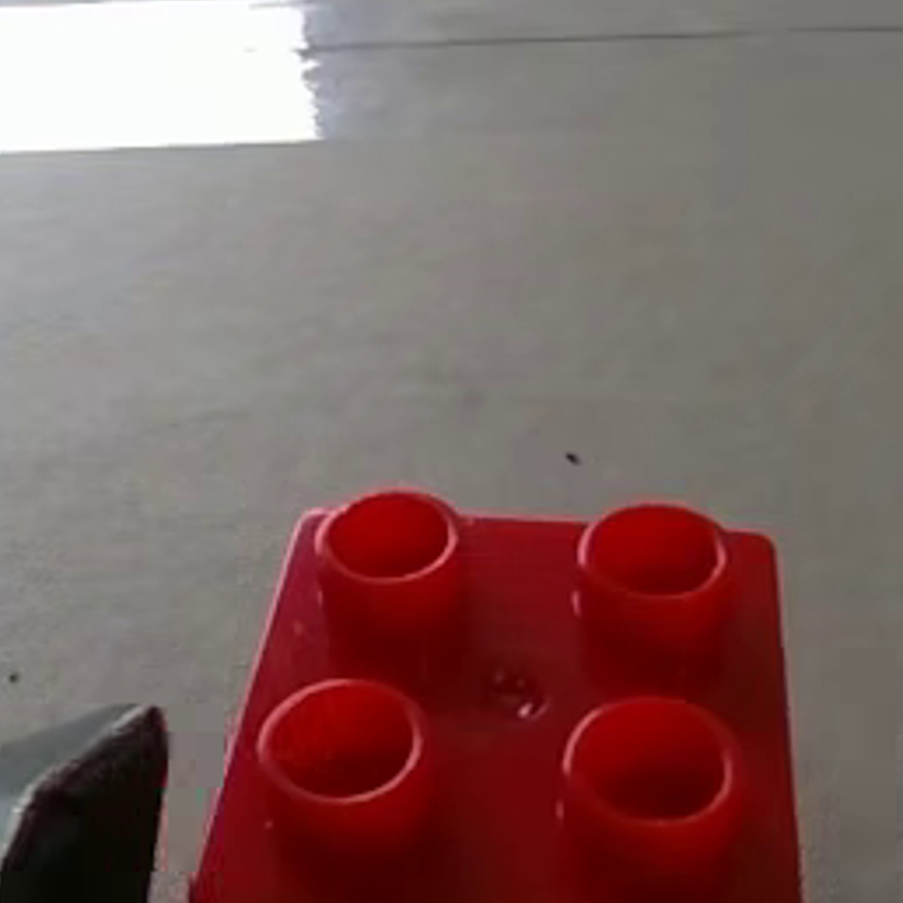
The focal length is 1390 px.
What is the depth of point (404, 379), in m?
0.165
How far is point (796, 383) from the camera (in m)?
0.161
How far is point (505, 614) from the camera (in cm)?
9.3
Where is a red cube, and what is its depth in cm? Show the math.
Location: (509, 855)
Edge pixels: (207, 844), (801, 880)
Apparent size = sqrt((801 - 207)^2 + (880 - 844)^2) = 595 px
Real size: about 3.4 cm
Distance = focal length * real size / apparent size = 1390 * 3.4 / 595 = 7.9 cm
